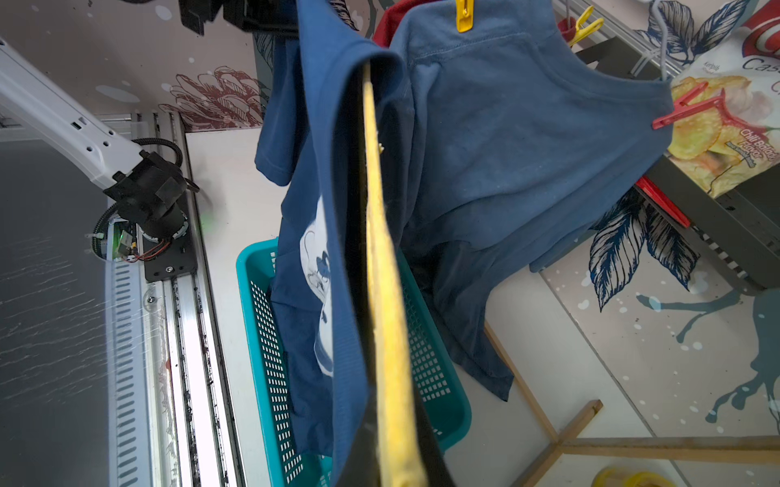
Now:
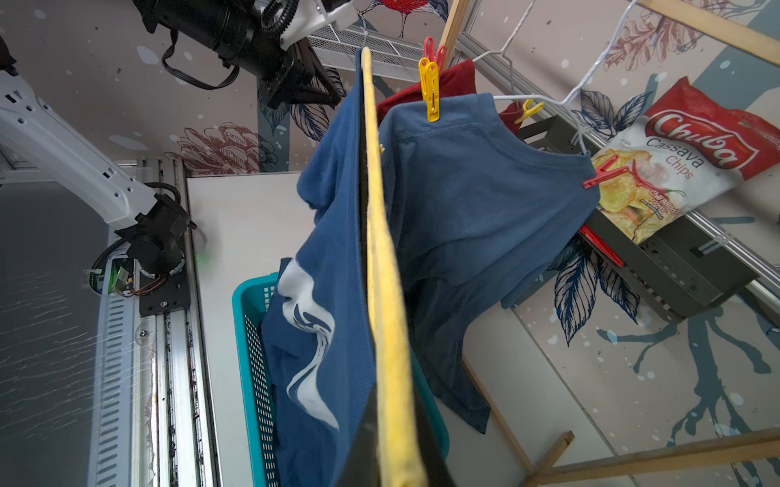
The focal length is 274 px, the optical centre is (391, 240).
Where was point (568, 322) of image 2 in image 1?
[603, 287]
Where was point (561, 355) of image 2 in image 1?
[591, 320]
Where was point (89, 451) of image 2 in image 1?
[108, 415]
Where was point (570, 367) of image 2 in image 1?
[601, 333]
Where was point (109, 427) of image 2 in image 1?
[125, 393]
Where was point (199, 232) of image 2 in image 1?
[201, 192]
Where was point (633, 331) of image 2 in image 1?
[681, 298]
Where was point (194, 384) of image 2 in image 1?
[206, 350]
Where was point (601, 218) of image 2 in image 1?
[667, 167]
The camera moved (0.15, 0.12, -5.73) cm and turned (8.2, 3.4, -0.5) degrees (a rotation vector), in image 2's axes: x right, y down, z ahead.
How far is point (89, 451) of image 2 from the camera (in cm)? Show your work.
In image 1: (108, 415)
Lens distortion: small, but non-square pixels can throw off triangulation
Depth by eye ≈ 36.9 cm
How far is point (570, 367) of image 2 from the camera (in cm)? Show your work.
In image 1: (601, 333)
Lens distortion: small, but non-square pixels can throw off triangulation
Depth by eye ≈ 70.2 cm
